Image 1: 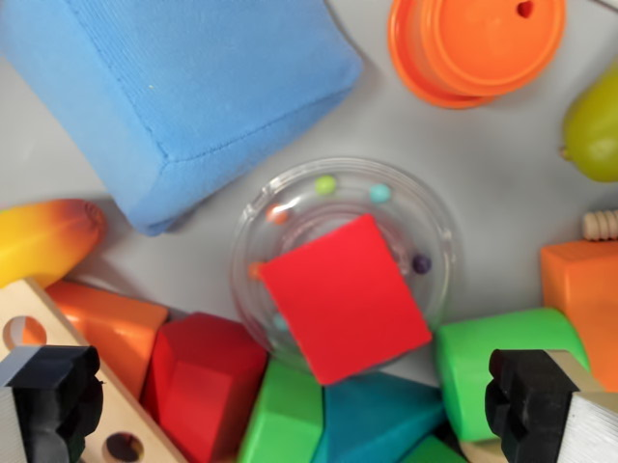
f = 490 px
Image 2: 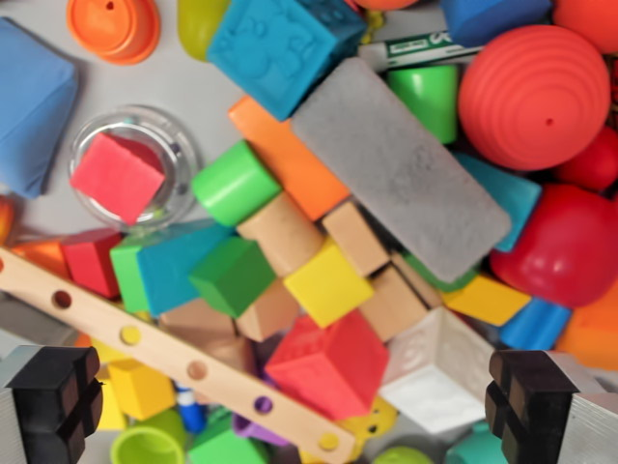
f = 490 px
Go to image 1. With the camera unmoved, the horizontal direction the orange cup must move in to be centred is left.
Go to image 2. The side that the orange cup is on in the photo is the left.
